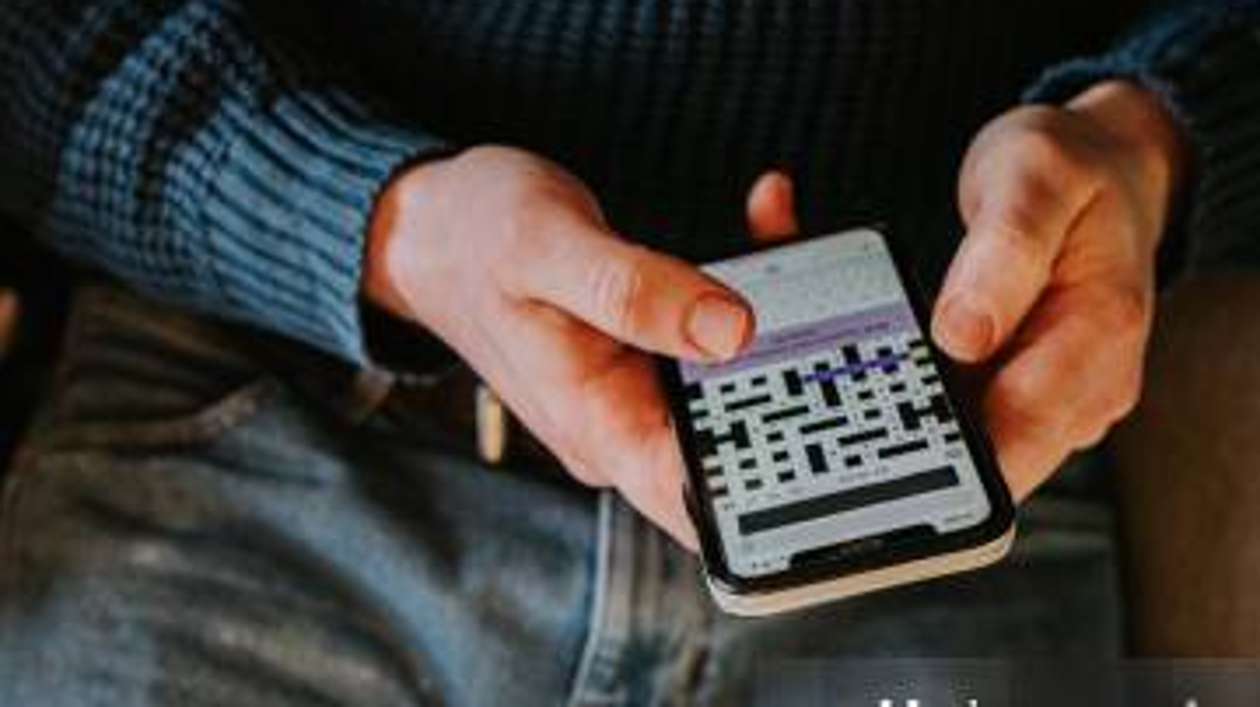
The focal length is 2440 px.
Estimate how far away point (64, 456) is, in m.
0.82
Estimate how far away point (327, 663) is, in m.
0.79
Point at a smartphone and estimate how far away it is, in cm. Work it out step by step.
Position in the image: (831, 439)
Edges: (792, 243), (862, 593)
Apparent size = sqrt((862 - 792)^2 + (593 - 243)^2) = 357 px
True size: about 10.3 cm
Depth = focal length * true size / apparent size = 2440 * 10.3 / 357 = 70.4 cm
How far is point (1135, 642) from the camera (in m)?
0.88
